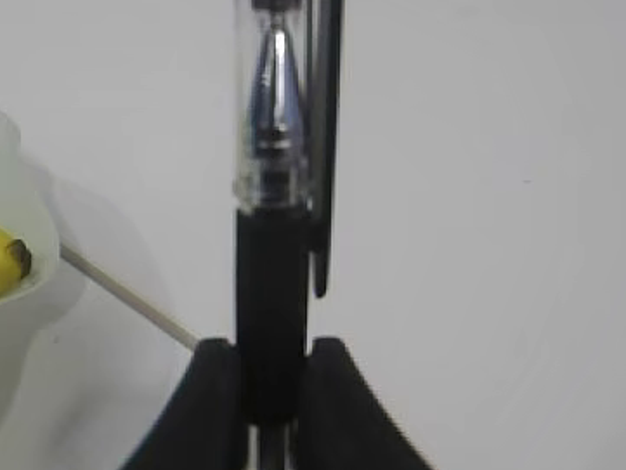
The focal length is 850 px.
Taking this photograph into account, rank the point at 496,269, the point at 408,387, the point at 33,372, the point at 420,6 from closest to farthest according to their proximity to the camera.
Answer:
the point at 33,372 → the point at 408,387 → the point at 496,269 → the point at 420,6

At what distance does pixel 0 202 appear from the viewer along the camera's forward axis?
292 millimetres

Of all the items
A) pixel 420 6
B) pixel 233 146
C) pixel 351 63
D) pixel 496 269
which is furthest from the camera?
pixel 420 6

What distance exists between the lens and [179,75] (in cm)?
45.4

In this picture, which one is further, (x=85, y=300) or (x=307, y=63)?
(x=85, y=300)

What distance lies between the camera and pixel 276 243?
10.6 centimetres

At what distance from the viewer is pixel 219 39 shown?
19.16 inches

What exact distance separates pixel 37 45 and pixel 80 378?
225 millimetres

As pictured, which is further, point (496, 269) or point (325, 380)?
point (496, 269)

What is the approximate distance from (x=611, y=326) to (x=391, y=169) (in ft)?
0.408

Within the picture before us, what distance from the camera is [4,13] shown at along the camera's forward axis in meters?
0.469

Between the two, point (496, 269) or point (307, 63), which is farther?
point (496, 269)

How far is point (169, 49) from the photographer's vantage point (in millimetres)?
471

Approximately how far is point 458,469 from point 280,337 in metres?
0.214

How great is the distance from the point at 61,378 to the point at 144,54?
0.221m

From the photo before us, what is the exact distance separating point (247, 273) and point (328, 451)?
0.093 feet

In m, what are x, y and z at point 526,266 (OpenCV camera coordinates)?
(0.095, 0.014, 0.388)

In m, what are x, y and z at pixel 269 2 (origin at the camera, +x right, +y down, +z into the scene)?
(-0.005, -0.026, 0.095)

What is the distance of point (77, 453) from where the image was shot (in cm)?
28.2

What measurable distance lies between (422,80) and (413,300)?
6.88 inches

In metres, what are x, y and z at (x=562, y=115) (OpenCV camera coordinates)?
(0.141, -0.068, 0.488)

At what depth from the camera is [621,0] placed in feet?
2.004

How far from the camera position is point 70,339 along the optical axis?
1.031 feet
